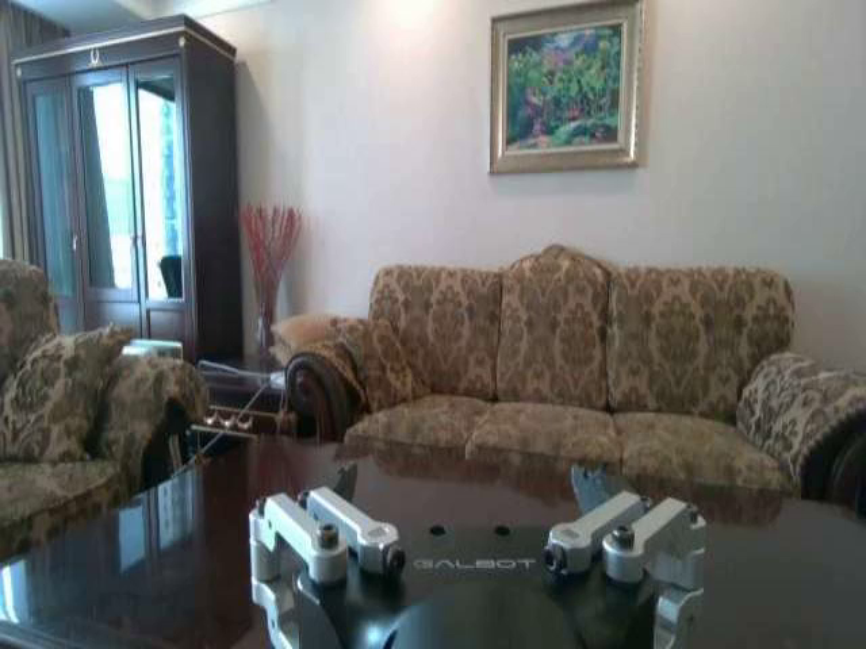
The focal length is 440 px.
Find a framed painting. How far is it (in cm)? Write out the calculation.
Location: (566, 61)
Edge pixels: (492, 85), (638, 87)
Size in pixels = sqrt((638 - 492)^2 + (87 - 85)^2) = 146 px
True size ≈ 78.1 cm
Depth = focal length * true size / size in pixels = 440 * 78.1 / 146 = 235.4 cm
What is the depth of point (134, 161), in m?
2.860
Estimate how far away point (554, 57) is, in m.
2.427
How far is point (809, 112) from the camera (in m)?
2.111
